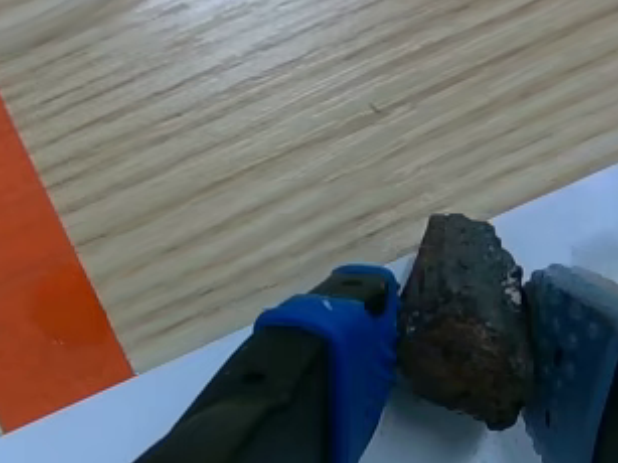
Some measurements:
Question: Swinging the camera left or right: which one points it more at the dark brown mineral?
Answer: right

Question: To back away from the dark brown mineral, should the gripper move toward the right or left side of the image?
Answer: left

